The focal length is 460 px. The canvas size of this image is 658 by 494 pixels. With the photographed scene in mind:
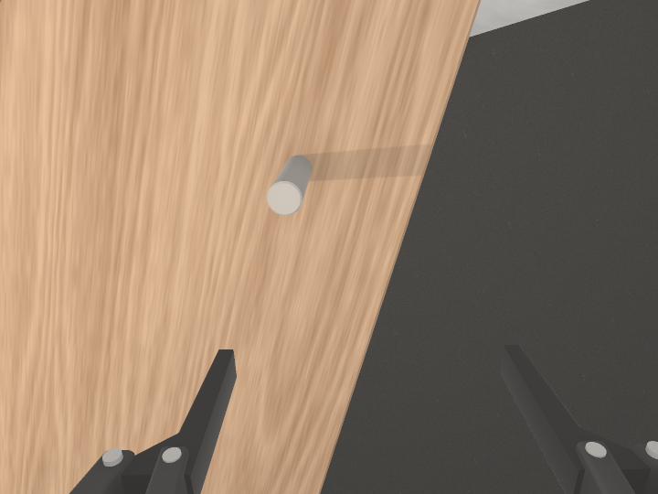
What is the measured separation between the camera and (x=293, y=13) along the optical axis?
28.8cm

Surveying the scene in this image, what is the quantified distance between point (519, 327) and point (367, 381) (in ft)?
1.44

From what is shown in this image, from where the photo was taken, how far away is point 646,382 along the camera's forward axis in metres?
1.29

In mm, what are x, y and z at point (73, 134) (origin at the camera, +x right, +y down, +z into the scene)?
(-175, -77, 317)

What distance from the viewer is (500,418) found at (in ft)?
4.40

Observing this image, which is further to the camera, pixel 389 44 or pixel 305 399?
pixel 305 399

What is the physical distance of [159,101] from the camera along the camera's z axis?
30.8 centimetres

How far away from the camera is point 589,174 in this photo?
1091 mm

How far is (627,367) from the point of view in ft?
4.17

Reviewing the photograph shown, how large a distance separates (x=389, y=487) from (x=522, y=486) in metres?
0.41

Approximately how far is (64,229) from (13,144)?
6.5cm

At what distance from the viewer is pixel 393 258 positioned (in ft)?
1.12

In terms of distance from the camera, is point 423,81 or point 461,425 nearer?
point 423,81

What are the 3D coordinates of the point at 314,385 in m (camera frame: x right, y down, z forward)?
(-0.012, 0.115, 0.383)

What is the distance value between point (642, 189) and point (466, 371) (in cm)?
63.2

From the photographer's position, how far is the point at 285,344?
1.215 ft

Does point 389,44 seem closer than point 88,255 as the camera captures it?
Yes
